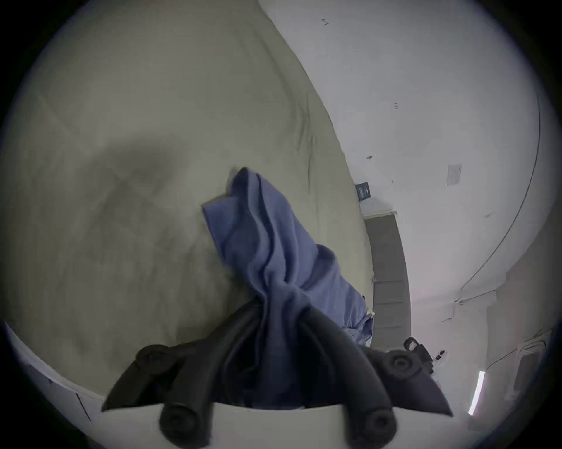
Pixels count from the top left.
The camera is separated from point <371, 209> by 57 inches.
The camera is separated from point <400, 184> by 46 inches.
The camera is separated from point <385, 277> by 40 inches.
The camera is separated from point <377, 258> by 45 inches.
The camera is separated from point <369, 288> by 35 inches.
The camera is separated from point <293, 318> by 3 inches.
